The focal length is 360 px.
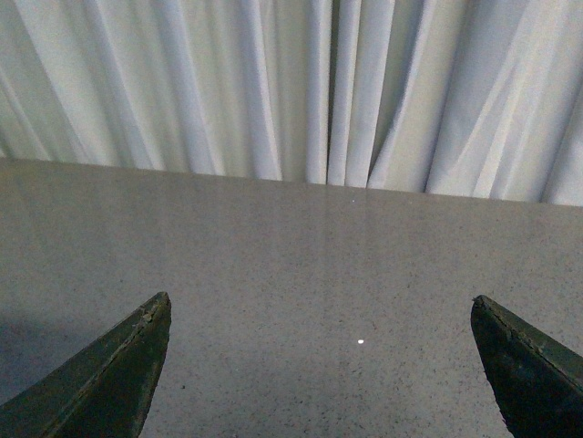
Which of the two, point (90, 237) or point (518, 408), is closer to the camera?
point (518, 408)

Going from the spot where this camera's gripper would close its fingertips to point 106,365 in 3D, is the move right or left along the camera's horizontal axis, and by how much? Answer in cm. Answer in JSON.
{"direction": "left", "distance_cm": 4.4}

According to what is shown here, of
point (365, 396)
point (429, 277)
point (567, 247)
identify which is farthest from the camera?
point (567, 247)

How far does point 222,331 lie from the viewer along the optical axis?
1.272 ft

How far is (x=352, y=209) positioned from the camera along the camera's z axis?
0.599m

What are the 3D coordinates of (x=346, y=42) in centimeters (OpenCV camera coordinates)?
(7.9, -26.0, 51.8)

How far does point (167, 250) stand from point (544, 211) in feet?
1.920

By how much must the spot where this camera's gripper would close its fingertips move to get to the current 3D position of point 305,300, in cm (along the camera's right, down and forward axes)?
(0.8, 6.8, 32.4)

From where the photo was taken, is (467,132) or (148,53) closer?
(467,132)

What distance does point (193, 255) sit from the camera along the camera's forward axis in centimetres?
50.5

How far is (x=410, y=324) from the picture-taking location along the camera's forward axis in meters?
0.388

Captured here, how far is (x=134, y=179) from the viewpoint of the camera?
2.376 feet

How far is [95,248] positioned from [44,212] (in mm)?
177

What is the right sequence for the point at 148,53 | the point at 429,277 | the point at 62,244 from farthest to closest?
the point at 148,53
the point at 62,244
the point at 429,277

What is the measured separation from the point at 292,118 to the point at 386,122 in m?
0.165

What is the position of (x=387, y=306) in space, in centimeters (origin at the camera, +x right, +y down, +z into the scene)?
(10.9, 9.4, 41.3)

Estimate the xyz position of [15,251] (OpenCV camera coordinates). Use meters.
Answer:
(-0.401, 0.041, 0.521)

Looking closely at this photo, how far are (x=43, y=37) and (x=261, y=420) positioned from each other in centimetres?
72.9

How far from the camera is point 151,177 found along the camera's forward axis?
2.385ft

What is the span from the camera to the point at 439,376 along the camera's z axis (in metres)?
0.334

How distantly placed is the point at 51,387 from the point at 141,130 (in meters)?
0.722

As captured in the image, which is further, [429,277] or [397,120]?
[397,120]

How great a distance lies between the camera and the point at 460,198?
613mm

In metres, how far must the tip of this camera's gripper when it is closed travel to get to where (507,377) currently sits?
0.048

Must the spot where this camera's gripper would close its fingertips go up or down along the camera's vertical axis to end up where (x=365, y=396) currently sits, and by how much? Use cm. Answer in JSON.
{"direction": "down", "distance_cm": 13.1}

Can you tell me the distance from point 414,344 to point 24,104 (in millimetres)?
859

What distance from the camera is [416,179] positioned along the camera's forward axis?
64.2 centimetres
